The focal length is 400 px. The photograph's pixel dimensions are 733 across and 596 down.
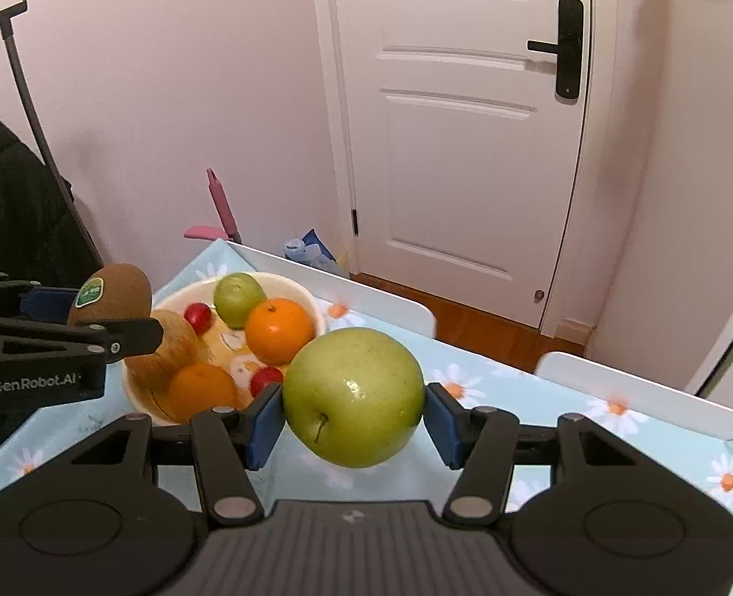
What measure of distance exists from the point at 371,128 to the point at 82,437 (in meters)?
1.224

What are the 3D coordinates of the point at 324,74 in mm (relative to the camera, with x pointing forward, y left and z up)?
(1193, 135, 745)

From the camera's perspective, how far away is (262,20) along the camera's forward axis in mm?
898

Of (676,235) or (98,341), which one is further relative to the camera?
(676,235)

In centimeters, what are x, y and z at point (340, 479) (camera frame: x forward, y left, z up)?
(28.3, 1.9, -13.7)

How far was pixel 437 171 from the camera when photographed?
48.89 inches

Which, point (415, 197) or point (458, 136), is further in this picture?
point (415, 197)

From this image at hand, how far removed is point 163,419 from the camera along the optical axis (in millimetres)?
299

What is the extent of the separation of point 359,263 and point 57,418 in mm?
1431

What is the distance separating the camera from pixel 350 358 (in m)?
0.126

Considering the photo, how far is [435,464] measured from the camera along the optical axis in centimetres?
28.8

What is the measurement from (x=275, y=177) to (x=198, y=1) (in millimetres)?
600

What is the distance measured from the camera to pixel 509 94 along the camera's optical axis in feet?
3.148

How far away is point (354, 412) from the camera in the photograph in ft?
0.387

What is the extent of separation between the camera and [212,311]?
42.4cm

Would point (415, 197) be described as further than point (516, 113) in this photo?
Yes

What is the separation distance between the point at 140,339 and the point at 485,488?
0.156 meters
